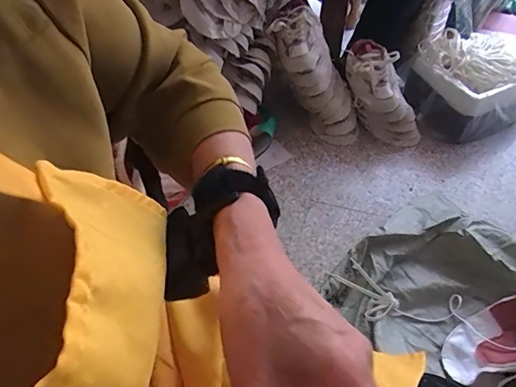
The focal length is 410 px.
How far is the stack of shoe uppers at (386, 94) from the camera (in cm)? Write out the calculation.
Opposite edges: (365, 41), (393, 145)
Actual size ≈ 27.1 cm
Size in pixels = √((393 − 365)² + (145 − 41)²) = 108 px
Distance = focal length × actual size / size in pixels = 410 × 27.1 / 108 = 102.9 cm
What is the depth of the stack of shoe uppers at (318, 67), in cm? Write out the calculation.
Opposite edges: (286, 11), (342, 146)
Actual size ≈ 35.8 cm
Size in pixels = √((342 − 286)² + (146 − 11)²) = 146 px
Distance = focal length × actual size / size in pixels = 410 × 35.8 / 146 = 100.5 cm
